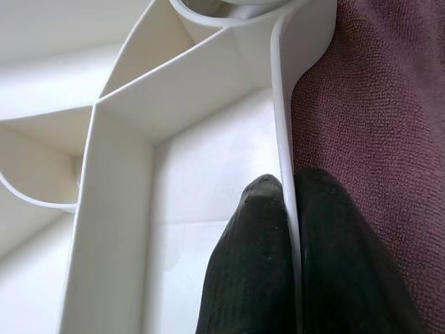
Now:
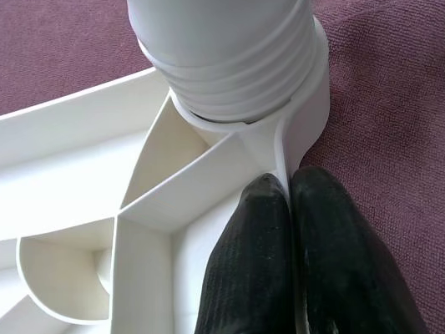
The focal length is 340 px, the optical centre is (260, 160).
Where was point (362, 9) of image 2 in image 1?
out of view
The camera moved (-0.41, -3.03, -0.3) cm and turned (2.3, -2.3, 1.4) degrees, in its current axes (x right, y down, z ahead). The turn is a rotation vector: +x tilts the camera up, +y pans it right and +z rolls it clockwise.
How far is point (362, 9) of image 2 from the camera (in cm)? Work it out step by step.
Same point in image 1: out of view, so can't triangulate
Depth by eye ≈ 16.0 cm
